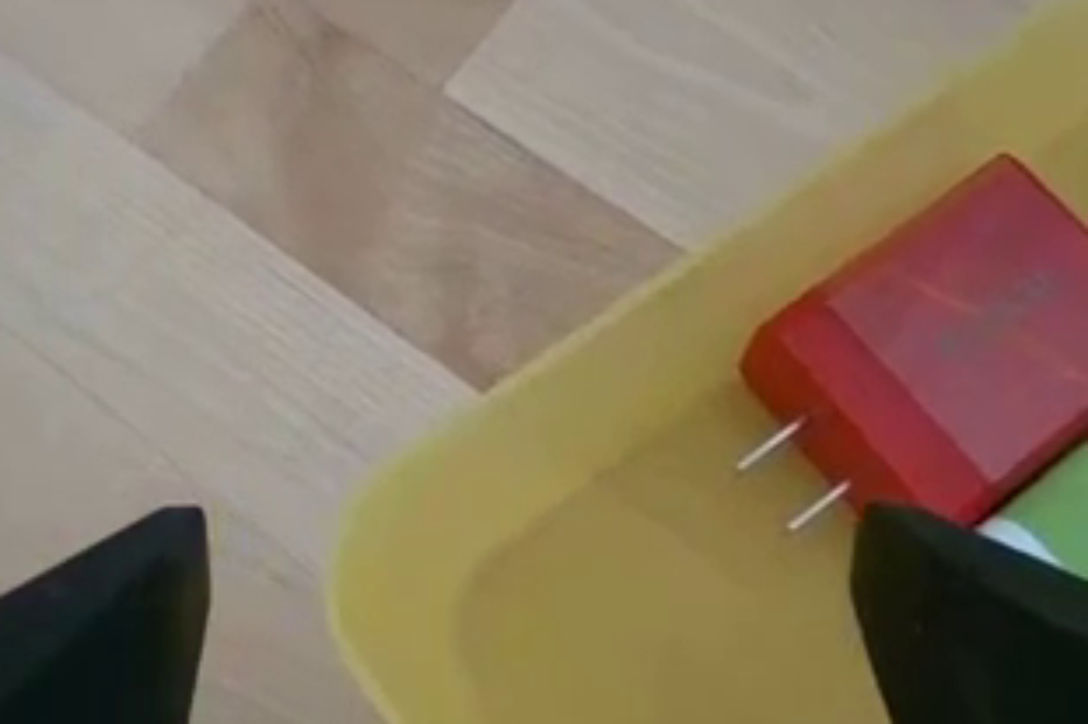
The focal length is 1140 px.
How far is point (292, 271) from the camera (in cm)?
22.9
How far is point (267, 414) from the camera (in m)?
0.220
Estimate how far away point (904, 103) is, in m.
0.231
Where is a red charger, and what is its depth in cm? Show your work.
Position in the image: (946, 365)
Opposite edges: (853, 261), (1030, 477)
Apparent size = √((1030 - 853)² + (477 - 261)²) = 279 px
Real size ≈ 4.4 cm
Depth = focal length × real size / apparent size = 1140 × 4.4 / 279 = 18.0 cm
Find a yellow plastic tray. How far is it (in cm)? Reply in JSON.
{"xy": [596, 631], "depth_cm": 20.3}
